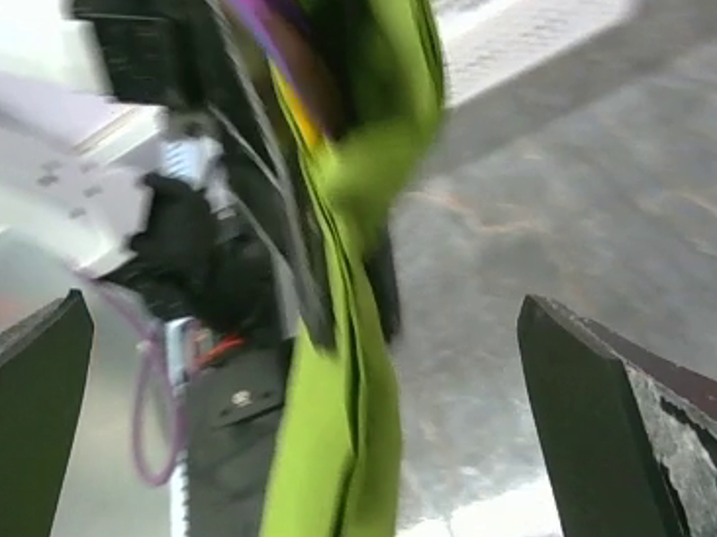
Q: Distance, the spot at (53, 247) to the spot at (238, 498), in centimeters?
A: Straight line: 22.1 cm.
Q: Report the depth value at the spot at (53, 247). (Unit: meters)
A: Maybe 0.481 m.
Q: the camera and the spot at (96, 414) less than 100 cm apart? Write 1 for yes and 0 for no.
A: 1
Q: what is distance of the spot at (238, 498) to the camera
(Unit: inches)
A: 21.9 in.
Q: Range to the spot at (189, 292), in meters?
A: 0.537 m, roughly.
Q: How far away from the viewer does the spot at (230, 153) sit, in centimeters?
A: Approximately 22.6 cm.
